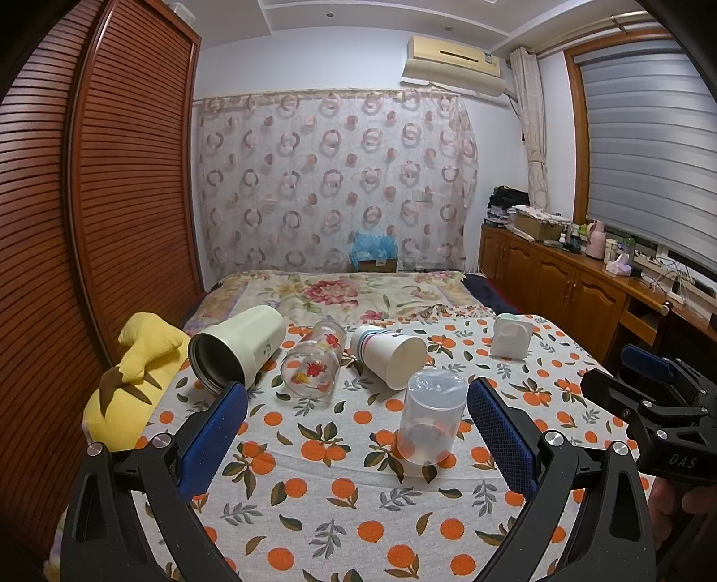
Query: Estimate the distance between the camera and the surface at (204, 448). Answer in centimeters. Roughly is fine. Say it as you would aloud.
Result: seven centimetres
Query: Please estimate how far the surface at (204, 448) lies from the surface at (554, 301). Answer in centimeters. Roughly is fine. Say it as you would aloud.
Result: one hundred eighty-one centimetres
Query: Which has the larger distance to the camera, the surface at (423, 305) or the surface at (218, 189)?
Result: the surface at (218, 189)
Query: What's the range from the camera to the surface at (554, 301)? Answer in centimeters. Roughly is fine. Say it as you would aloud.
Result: one hundred thirty-eight centimetres
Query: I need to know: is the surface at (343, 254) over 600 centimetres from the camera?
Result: no
